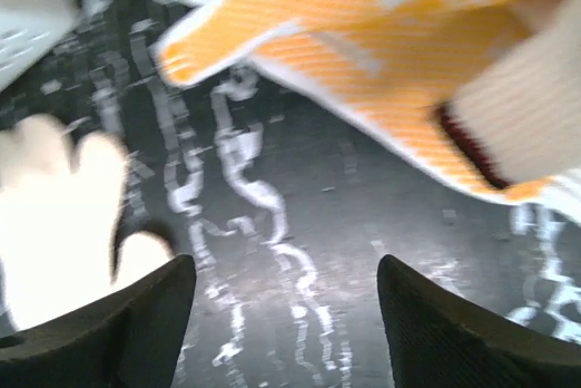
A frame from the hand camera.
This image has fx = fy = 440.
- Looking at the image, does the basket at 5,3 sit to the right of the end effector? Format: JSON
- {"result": false}
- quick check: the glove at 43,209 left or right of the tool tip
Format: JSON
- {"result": "left"}
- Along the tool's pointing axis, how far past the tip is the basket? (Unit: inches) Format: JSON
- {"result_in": 4.2}
